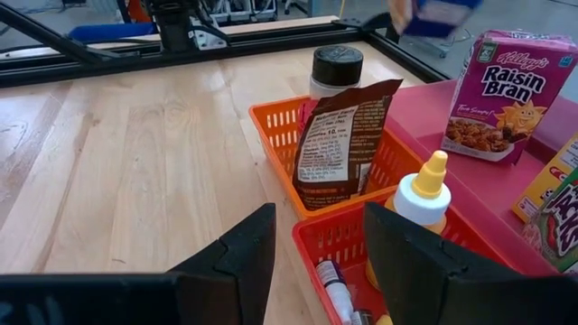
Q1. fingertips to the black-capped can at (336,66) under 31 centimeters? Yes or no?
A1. Yes.

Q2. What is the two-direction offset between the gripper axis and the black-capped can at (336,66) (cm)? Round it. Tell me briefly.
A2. It's 3 centimeters right and 5 centimeters up.

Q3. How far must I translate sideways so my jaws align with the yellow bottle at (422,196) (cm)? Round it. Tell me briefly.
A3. Close to 6 centimeters right.

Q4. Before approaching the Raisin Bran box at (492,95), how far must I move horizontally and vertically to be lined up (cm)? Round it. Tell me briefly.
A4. Translate 18 centimeters right and 2 centimeters up.

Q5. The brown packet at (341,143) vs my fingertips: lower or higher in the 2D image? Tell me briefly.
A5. In the 2D image, the brown packet at (341,143) appears higher than the fingertips.

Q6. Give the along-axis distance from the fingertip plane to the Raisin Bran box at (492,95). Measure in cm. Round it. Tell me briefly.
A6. 18 centimeters from the fingertips.

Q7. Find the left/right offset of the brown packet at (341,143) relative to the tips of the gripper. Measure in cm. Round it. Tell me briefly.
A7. It's 3 centimeters right.

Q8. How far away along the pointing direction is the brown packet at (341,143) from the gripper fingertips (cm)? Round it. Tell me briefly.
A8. 11 centimeters along the approach axis.

